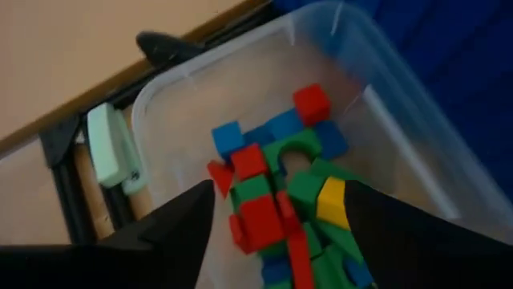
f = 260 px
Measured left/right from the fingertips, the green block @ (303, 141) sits 4 cm to the right.
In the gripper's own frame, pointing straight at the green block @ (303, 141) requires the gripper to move down.
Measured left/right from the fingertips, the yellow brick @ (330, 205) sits 5 cm to the right.
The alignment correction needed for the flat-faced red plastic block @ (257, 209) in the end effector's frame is 1 cm to the left and 8 cm down.
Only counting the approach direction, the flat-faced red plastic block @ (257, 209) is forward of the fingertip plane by 11 cm.
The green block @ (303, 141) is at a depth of 28 cm.
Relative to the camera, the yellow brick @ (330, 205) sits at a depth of 23 cm.
